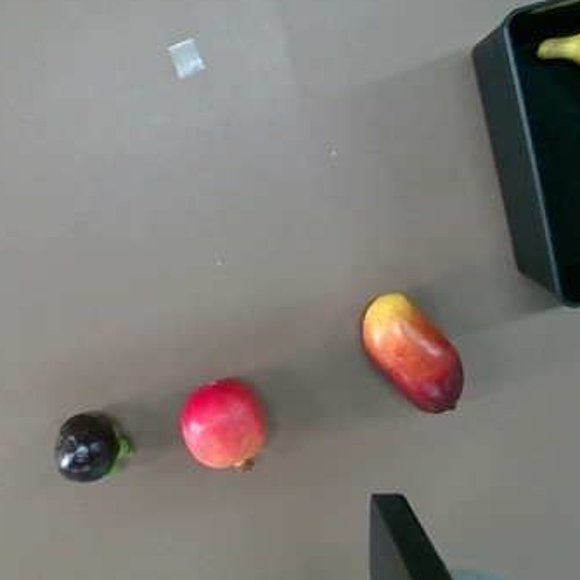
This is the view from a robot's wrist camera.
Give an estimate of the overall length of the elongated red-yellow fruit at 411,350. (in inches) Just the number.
4.4
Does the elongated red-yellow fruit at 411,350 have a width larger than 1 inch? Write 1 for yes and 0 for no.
1
